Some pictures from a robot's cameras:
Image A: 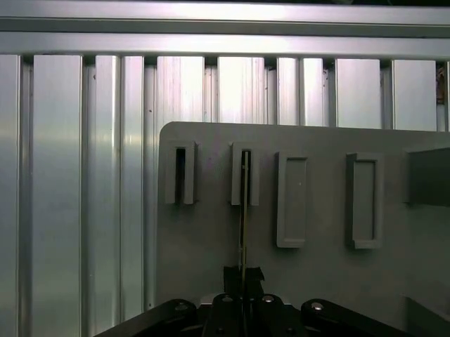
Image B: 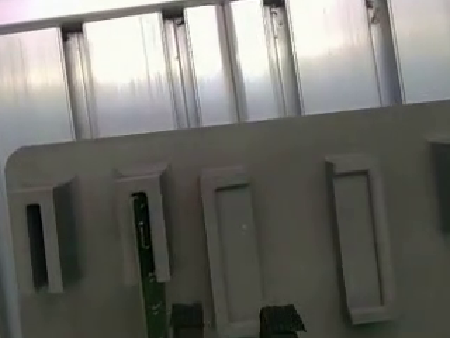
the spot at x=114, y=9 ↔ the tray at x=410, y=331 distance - 17 cm
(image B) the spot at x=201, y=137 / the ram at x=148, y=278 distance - 5 cm
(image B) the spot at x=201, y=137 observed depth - 21 cm
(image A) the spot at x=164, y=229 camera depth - 17 cm
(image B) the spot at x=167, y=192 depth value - 20 cm
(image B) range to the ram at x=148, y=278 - 19 cm
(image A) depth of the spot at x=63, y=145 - 18 cm
